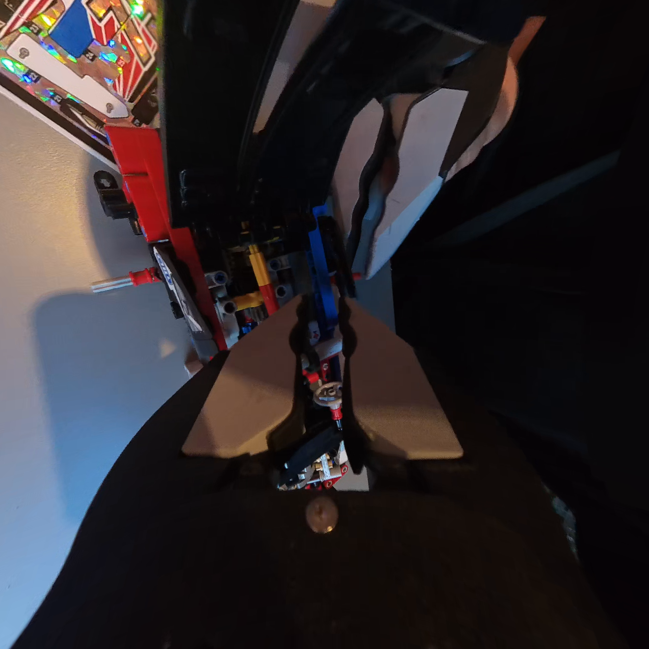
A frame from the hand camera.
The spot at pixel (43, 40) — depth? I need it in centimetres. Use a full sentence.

The depth of the spot at pixel (43, 40) is 11.2 cm.

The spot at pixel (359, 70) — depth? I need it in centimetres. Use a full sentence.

The depth of the spot at pixel (359, 70) is 6.7 cm.

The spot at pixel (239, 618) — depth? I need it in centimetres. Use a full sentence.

The depth of the spot at pixel (239, 618) is 3.9 cm.

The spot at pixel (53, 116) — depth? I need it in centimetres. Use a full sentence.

The depth of the spot at pixel (53, 116) is 11.7 cm.

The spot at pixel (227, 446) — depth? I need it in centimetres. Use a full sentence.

The depth of the spot at pixel (227, 446) is 6.5 cm.

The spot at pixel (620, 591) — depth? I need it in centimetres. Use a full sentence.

The depth of the spot at pixel (620, 591) is 14.3 cm.

